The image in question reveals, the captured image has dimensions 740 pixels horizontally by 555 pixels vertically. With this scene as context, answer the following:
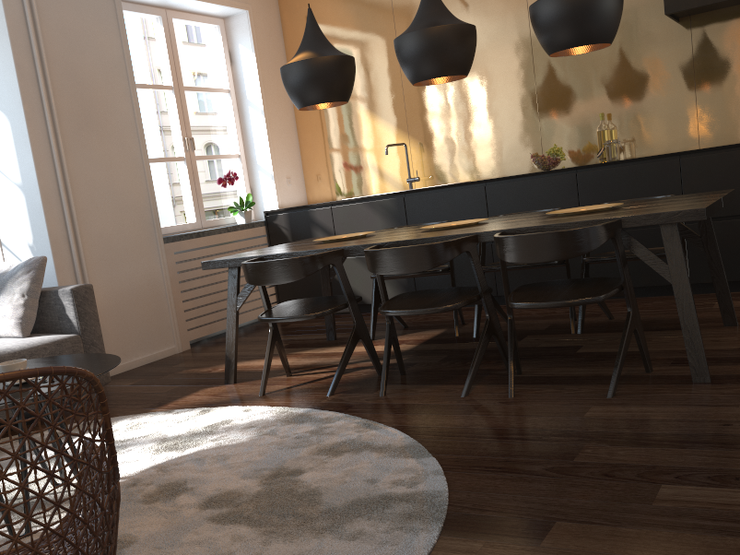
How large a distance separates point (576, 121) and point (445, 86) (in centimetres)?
107

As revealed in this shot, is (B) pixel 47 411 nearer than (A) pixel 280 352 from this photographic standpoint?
Yes

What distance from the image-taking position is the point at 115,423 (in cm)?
379

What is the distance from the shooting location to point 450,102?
21.3ft

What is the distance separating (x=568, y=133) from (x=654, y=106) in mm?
613

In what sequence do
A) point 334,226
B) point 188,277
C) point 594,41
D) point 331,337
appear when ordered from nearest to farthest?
point 594,41
point 331,337
point 188,277
point 334,226

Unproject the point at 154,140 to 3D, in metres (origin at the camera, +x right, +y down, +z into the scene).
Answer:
(-5.90, -3.73, 22.32)

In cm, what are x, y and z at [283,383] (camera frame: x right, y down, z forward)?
(-45, 56, 422)

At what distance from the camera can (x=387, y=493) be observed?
2446 mm

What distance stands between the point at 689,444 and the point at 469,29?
231cm

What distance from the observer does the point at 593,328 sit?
4.56m

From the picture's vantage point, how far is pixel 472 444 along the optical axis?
112 inches

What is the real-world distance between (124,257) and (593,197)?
10.1ft

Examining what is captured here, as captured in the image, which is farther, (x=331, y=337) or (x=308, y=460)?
(x=331, y=337)

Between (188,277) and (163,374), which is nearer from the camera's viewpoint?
(163,374)

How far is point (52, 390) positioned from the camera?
7.77ft

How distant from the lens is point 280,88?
7.03m

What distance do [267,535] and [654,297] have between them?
12.3ft

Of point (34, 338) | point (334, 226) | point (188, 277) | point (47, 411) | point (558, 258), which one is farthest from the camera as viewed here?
point (334, 226)

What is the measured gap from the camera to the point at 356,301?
398 cm

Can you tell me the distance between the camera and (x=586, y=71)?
5.97 meters

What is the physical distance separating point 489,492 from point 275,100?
5.16 m

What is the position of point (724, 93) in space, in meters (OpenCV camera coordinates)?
(2.34, -1.21, 5.57)
